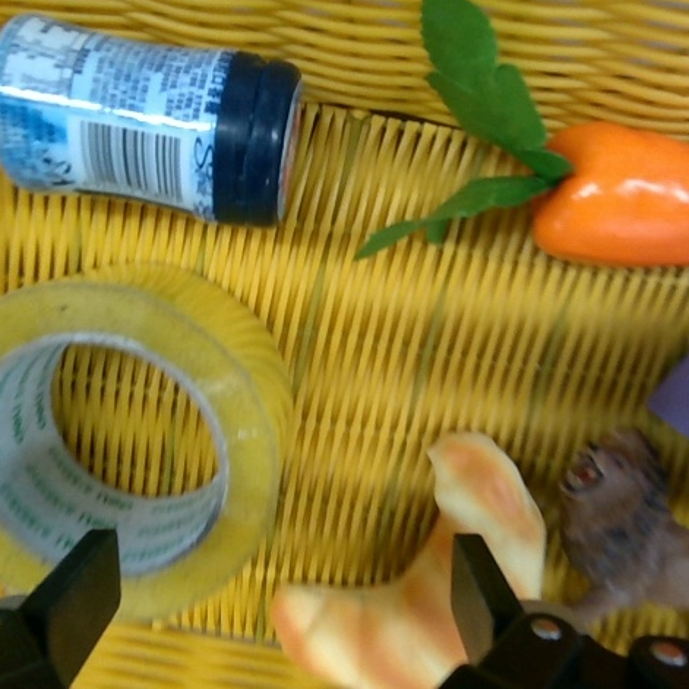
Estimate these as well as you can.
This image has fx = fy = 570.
If this photo were rotated 180 degrees, would the toy lion at <654, 534> end up left of centre?
yes
Between the toy lion at <654, 534> and the image centre, which has the smaller pixel x-coordinate, the object or the centre?
the centre
